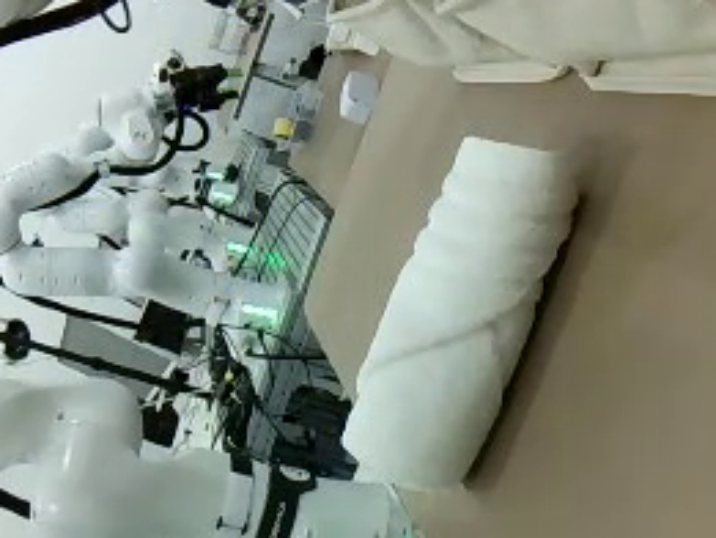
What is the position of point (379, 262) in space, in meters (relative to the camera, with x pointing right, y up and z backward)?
(0.021, 0.007, -0.973)

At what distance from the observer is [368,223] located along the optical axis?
3.456 ft

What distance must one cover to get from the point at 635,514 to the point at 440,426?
0.166 meters

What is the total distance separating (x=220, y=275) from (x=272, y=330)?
0.186 meters

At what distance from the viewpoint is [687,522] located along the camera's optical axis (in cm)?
38.6

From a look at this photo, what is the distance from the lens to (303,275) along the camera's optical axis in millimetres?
2158

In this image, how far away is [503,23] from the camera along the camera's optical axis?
523 mm

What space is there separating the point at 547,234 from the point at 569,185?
32mm

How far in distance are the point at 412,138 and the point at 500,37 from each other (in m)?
0.450

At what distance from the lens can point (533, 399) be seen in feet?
1.834

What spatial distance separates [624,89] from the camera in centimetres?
56.5

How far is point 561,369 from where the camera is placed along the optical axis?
1.766 feet

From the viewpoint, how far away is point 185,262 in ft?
7.799

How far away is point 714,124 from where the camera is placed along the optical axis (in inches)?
18.47

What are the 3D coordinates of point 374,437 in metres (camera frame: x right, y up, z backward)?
(0.009, -0.099, -0.578)

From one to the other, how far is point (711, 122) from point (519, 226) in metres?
0.129

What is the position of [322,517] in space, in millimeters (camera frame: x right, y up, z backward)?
(-41, -275, -1077)
